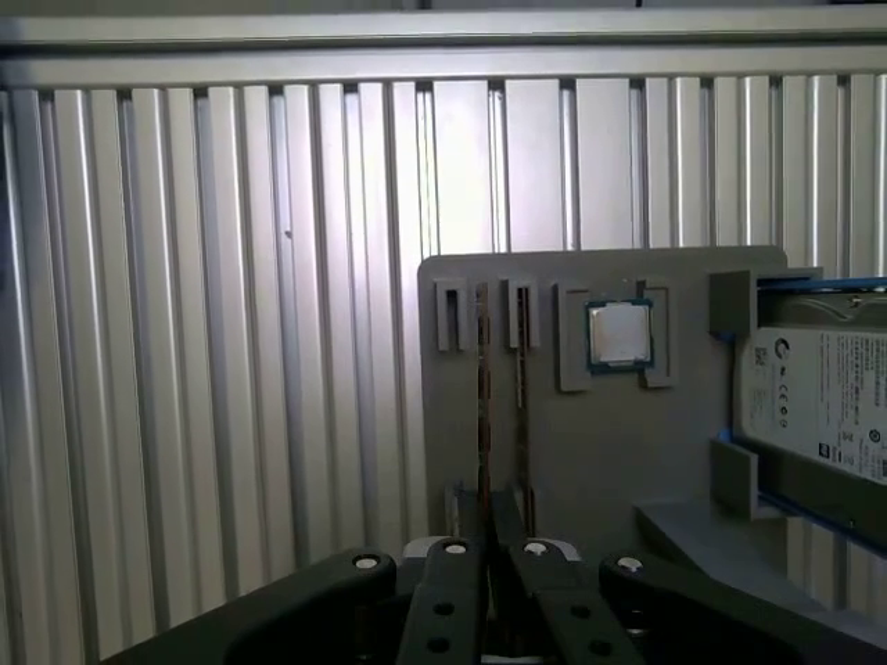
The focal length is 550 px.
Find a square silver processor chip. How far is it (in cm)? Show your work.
Position in the image: (617, 324)
Edge pixels: (618, 302), (620, 367)
Apparent size = √((620 - 618)² + (367 - 302)²) = 65 px
True size ≈ 3.4 cm
Distance from the camera = focal length · true size / apparent size = 550 · 3.4 / 65 = 28.8 cm
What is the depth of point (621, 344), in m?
0.287
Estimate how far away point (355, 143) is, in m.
0.296
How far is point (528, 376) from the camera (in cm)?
29.7
